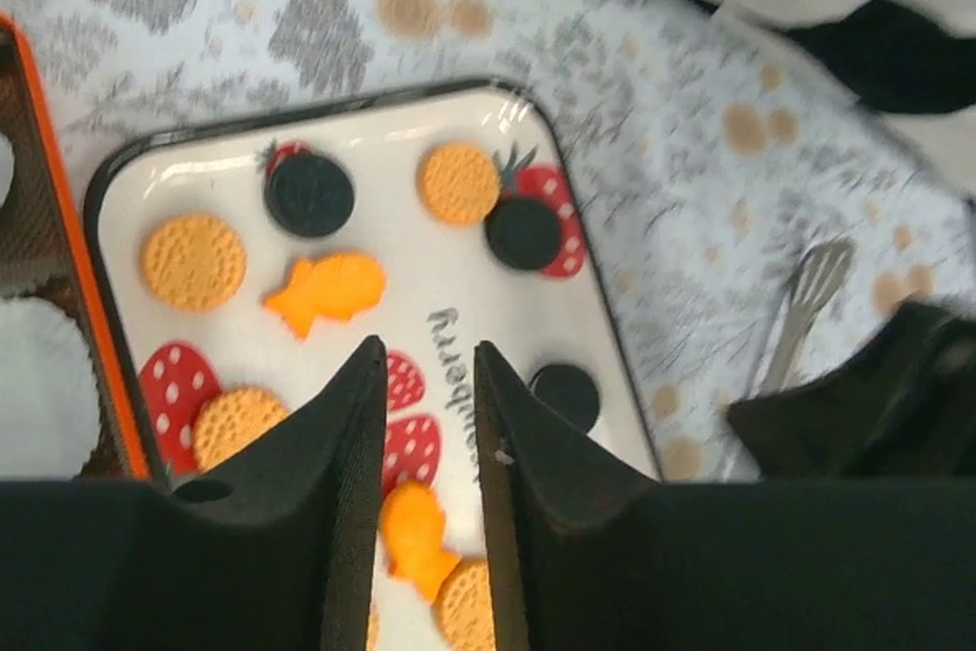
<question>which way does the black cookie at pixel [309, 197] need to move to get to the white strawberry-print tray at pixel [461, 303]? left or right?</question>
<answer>right</answer>
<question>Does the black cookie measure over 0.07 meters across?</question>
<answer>no</answer>
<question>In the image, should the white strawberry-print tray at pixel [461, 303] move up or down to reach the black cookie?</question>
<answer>up</answer>
